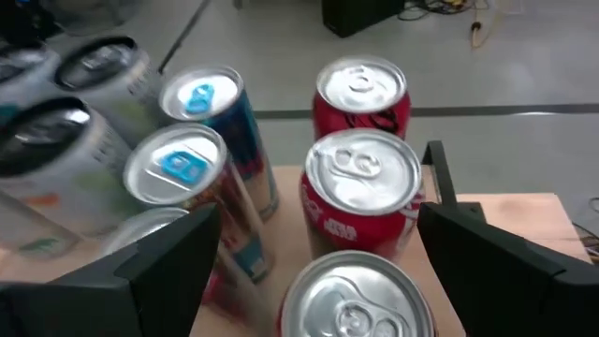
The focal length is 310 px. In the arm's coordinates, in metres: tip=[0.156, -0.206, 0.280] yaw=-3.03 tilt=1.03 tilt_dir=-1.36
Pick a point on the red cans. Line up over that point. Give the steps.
Red cans: pixel (360, 178)
Where the gripper would land: (333, 250)
Offset right in the image ≈ 0.015 m
Offset up in the image ≈ 0.030 m
Image right, in the arm's axes = (cos(yaw), sin(yaw)) = (cos(-3.03), sin(-3.03)) = (-0.994, -0.111)
Image up, in the arm's axes = (-sin(yaw), cos(yaw)) = (0.111, -0.994)
Move = offset right × image right + offset up × image up = 0.015 × (-0.994, -0.111) + 0.030 × (0.111, -0.994) = (-0.012, -0.031) m
Target = tip + move = (0.156, -0.206) + (-0.012, -0.031) = (0.144, -0.237) m
Distance to move = √((-0.012)² + (-0.031)²) = 0.033 m
Lined up already (within 0.02 m)? 0.033 ≥ 0.02, so no
